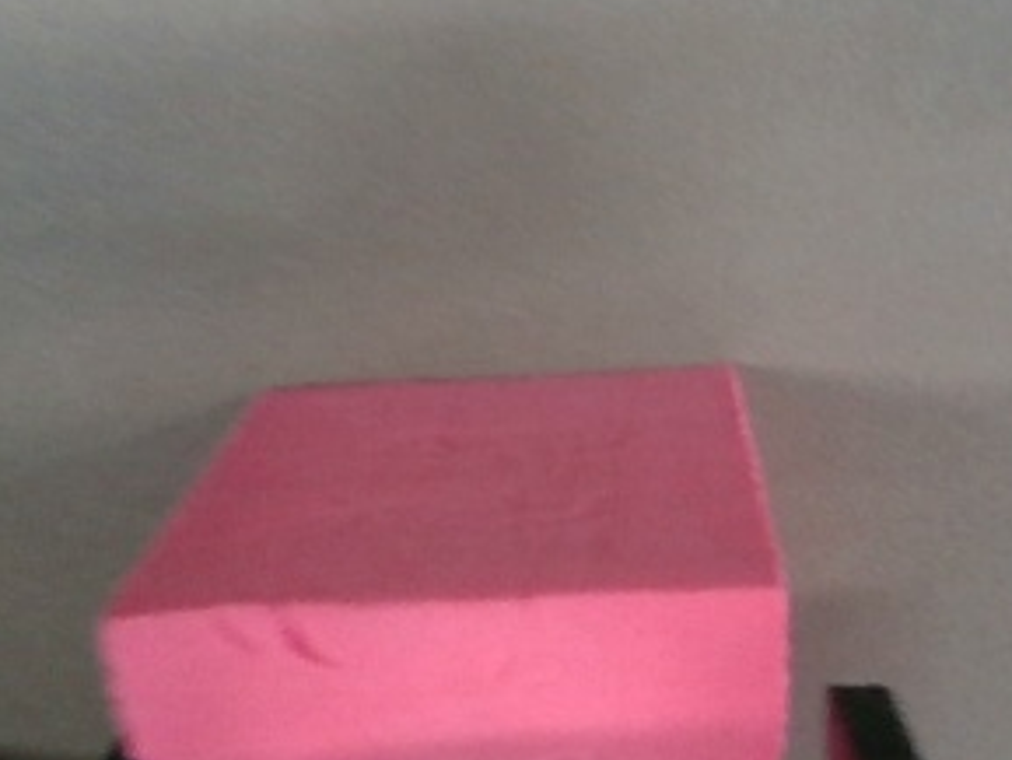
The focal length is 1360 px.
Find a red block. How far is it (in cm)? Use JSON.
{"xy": [449, 628], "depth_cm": 11.8}
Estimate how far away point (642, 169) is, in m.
0.168
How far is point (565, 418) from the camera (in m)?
0.160
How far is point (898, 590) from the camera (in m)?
0.182
